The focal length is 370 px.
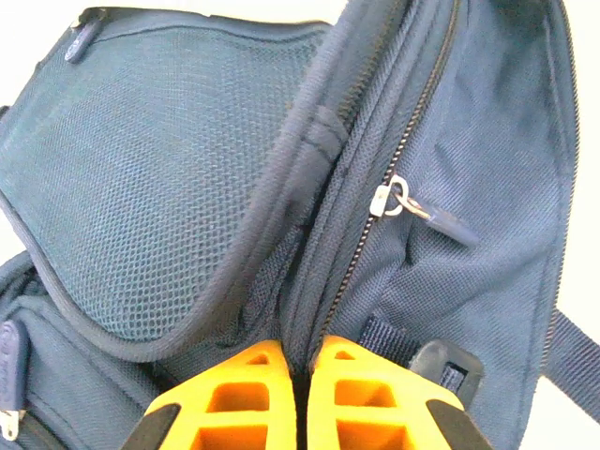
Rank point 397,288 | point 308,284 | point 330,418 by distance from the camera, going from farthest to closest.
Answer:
1. point 397,288
2. point 308,284
3. point 330,418

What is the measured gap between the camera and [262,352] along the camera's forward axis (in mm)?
81

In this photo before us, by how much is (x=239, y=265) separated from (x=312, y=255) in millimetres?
16

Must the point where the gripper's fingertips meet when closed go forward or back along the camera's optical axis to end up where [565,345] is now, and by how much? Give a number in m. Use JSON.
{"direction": "forward", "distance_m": 0.044}

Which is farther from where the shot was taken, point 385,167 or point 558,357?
point 558,357

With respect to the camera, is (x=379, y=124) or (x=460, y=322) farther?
(x=460, y=322)

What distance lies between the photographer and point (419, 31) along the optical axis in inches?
3.54

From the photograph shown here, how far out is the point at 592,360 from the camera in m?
0.13

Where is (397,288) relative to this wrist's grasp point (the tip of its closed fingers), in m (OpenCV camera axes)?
(0.031, -0.014, 0.026)

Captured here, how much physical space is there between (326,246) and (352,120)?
1.19 inches

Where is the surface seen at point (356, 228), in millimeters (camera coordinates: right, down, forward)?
(14, 1, 87)

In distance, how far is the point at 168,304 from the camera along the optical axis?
85 millimetres

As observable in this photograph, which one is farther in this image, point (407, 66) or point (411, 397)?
point (407, 66)

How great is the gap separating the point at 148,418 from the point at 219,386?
1.4 centimetres

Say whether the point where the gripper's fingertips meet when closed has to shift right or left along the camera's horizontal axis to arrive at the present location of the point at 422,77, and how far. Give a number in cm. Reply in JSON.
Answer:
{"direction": "right", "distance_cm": 3.0}

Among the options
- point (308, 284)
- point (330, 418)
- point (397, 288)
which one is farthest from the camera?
point (397, 288)

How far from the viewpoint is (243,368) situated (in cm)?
7.5

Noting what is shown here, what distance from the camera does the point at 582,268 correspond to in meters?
0.15

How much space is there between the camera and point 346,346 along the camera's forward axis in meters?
0.08

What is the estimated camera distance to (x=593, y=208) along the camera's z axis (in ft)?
0.50

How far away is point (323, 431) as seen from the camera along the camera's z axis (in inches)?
2.15

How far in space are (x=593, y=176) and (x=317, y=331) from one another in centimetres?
15.0

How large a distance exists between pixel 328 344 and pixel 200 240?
0.127 ft

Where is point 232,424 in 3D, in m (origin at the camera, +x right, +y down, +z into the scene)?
(-0.010, 0.032, 0.058)

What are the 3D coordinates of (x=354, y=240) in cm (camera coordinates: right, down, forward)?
(1.4, 0.4, 8.6)

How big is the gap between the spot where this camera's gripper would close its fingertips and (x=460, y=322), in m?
0.06

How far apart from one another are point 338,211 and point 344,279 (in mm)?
16
